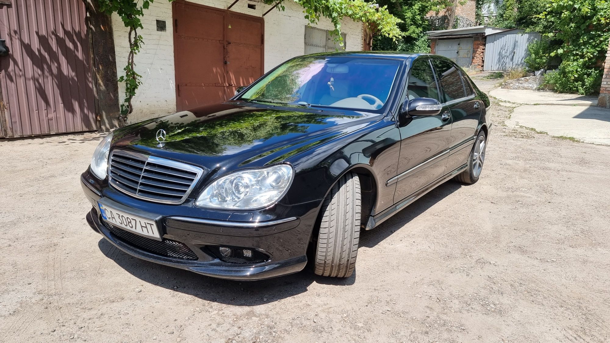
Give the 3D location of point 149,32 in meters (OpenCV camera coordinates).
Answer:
(-2.89, -2.60, 8.02)

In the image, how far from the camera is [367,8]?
11633 millimetres

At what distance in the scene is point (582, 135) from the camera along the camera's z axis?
838 cm

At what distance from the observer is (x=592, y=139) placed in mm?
8055

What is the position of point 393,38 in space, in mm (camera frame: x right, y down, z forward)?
(2599, -3896, 12609)

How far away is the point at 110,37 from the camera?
7270 millimetres

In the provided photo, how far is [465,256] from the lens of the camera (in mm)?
3223

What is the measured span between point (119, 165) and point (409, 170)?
2.08 meters

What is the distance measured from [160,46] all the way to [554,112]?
971 centimetres

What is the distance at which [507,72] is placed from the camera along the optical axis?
22.1 metres

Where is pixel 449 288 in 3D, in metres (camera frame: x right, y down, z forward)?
(0.92, 0.75, 2.75)

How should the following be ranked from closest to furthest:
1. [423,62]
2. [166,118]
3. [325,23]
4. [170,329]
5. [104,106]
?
1. [170,329]
2. [166,118]
3. [423,62]
4. [104,106]
5. [325,23]

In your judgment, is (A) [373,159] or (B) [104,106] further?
(B) [104,106]

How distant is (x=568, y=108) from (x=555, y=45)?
7295mm

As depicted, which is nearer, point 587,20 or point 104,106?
point 104,106

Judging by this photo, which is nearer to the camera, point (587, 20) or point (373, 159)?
point (373, 159)

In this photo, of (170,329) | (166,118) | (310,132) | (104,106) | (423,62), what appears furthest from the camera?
(104,106)

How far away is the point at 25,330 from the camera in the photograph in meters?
2.17

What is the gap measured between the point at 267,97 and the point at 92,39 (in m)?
4.82

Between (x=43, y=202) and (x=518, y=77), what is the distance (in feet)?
62.9

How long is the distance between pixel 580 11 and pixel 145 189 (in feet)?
51.7

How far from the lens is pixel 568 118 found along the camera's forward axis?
10219 millimetres

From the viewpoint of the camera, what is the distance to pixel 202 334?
2188 millimetres
